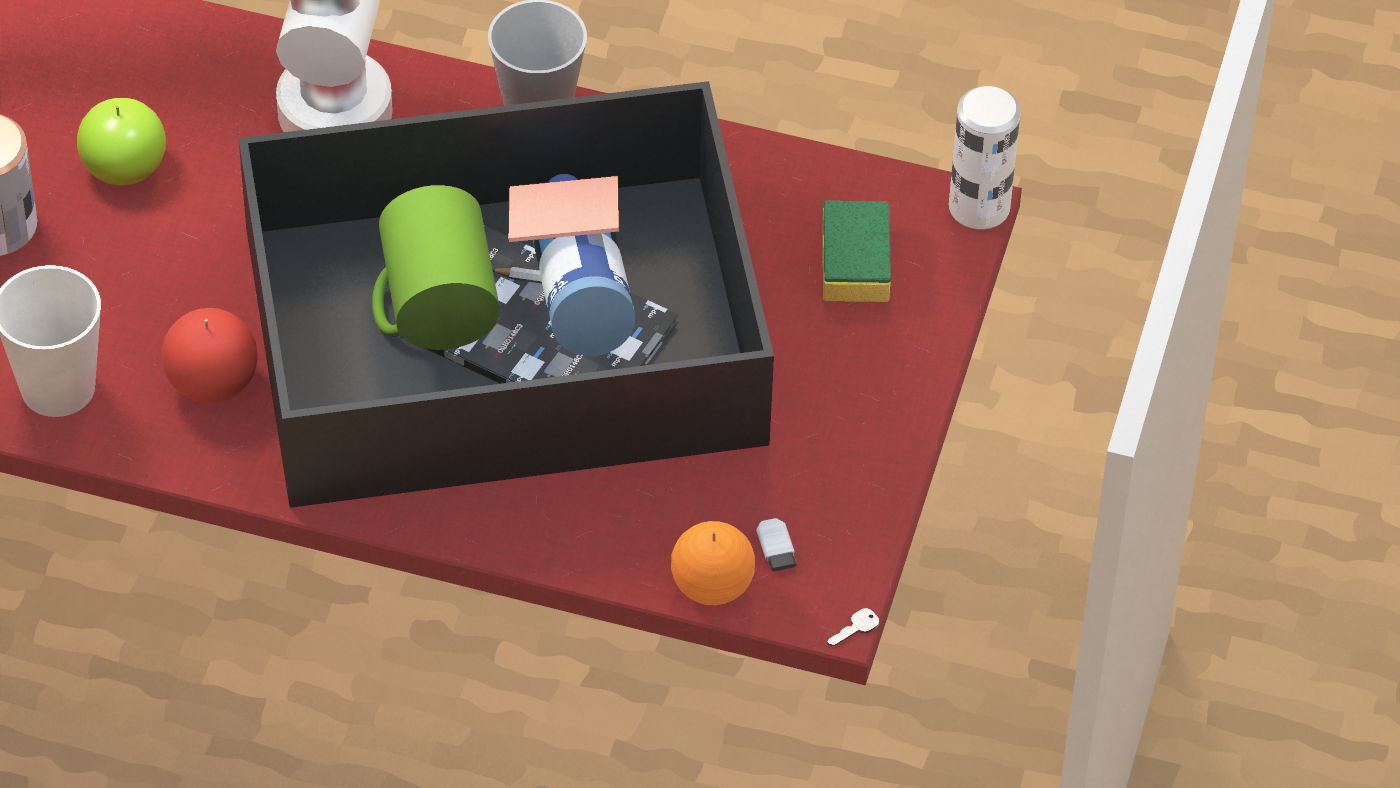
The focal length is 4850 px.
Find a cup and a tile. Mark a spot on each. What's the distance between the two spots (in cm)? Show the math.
Cup: pixel (51, 337), depth ~ 403.5 cm
Tile: pixel (563, 209), depth ~ 403.6 cm
Gap in the image plane ~ 44.0 cm
Depth gap = 403.6 - 403.5 = 0.1 cm
Straight-line distance = sqrt(gap in the image plane**2 + depth gap**2) = sqrt(44.0**2 + 0.1**2) = 44.0 cm
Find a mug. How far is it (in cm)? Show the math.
Pixel: (436, 269)
Opposite edges: (413, 189), (444, 349)
Size in the image = sqrt((444 - 413)**2 + (349 - 189)**2) = 163 px
True size ~ 13.6 cm
Depth = focal length * true size / size in the image = 4850 * 13.6 / 163 = 404.7 cm
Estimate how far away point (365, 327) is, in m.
4.081
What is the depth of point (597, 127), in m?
4.113
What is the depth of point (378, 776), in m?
4.533
